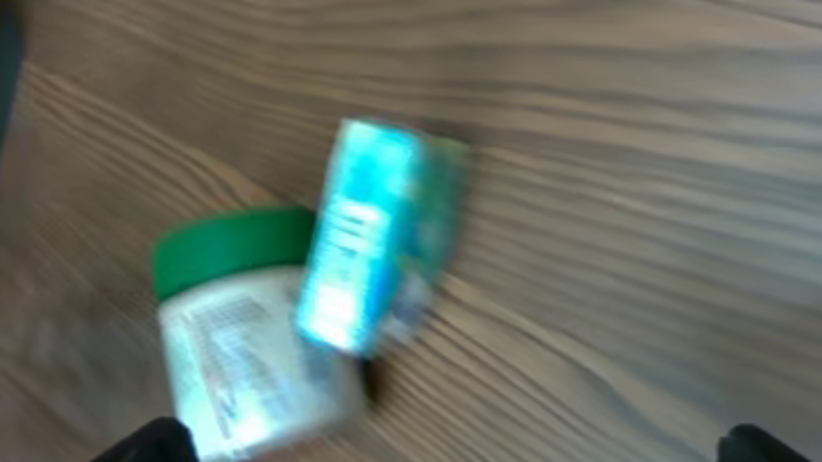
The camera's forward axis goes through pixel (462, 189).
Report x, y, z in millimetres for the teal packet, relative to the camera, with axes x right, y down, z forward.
-22, -7, 238

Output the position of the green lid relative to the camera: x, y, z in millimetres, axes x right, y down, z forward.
-74, 18, 263

